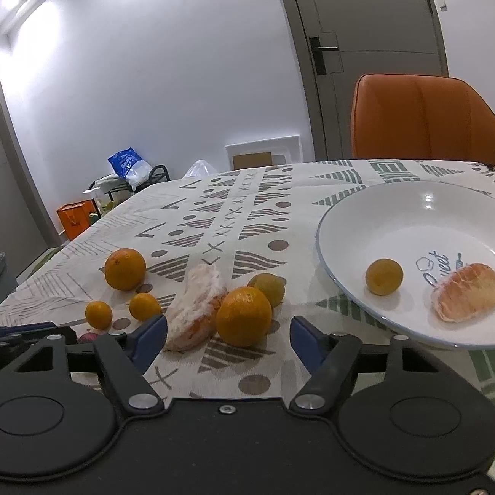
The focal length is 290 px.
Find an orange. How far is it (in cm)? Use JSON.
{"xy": [243, 318], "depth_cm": 17.1}
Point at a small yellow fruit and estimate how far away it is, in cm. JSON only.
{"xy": [385, 273], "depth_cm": 17.4}
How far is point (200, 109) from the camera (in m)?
1.639
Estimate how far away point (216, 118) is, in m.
1.643
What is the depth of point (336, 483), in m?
0.033
